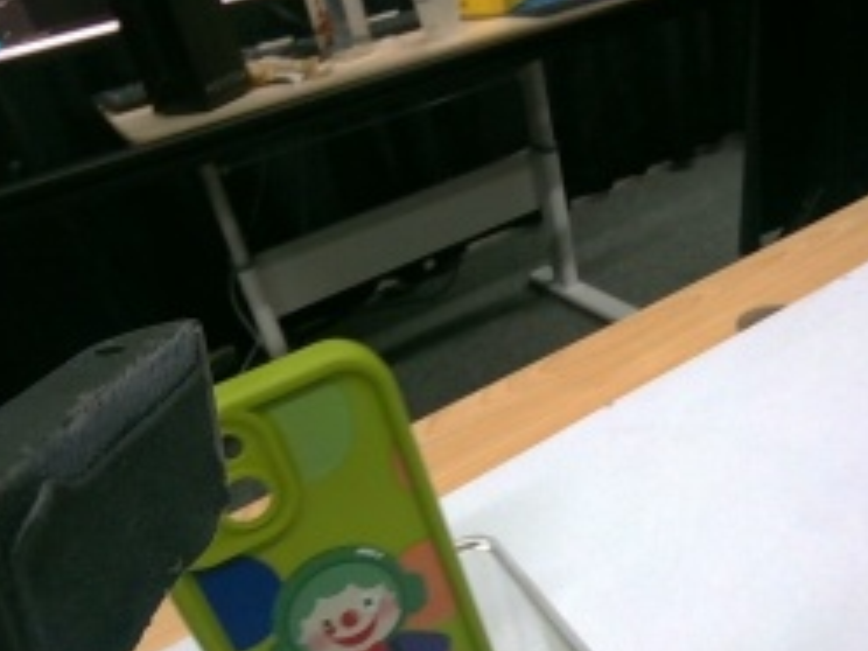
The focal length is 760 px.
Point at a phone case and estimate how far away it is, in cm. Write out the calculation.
Position in the image: (320, 593)
Edges: (192, 630), (449, 538)
Apparent size = sqrt((449 - 192)^2 + (630 - 538)^2) = 273 px
Real size ≈ 7.4 cm
Distance = focal length * real size / apparent size = 760 * 7.4 / 273 = 20.6 cm
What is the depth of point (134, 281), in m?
1.607
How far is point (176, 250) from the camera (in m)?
1.686
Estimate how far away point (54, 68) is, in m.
1.286
